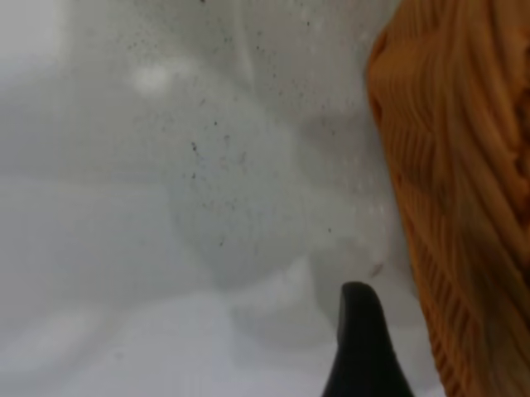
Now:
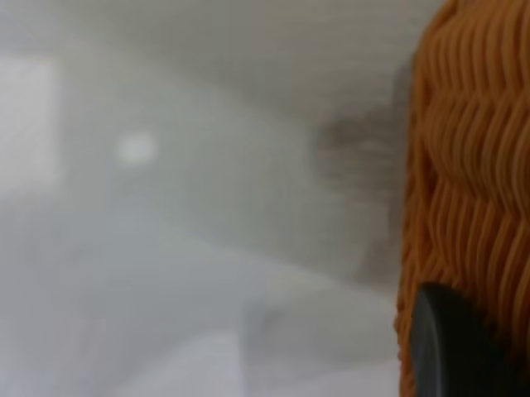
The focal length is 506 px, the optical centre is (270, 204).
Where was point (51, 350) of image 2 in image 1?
[178, 249]
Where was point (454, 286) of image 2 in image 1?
on the gripper
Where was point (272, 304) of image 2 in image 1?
[376, 258]
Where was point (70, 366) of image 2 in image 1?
[189, 270]
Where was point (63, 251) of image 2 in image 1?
[216, 158]
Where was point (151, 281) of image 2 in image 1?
[281, 207]
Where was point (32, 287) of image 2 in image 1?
[180, 185]
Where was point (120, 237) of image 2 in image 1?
[268, 158]
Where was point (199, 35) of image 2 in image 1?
out of view
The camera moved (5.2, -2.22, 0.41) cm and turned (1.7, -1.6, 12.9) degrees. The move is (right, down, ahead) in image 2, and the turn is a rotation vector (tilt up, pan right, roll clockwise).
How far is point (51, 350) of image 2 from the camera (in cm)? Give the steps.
Match in image 1: (178, 249)
Lens distortion: small
Without the rotation = (178, 249) rotated by (-1.7, 1.6, -12.9) degrees = (206, 282)
Shift in x = 206 − 51 = 155 px
Pixels from centre = 206 − 270 = -64 px
Depth = (focal length × move right − pixels from centre × move ahead) ÷ shift = (506 × 5.2 − (-64) × 0.41) ÷ 155 = (2631.2 − (-26.24)) ÷ 155 = 2657.44 ÷ 155 = 17.1 cm
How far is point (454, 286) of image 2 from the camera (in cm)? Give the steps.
Match in image 1: it moves with the camera, so can't triangulate
Depth by eye ≈ 12.6 cm
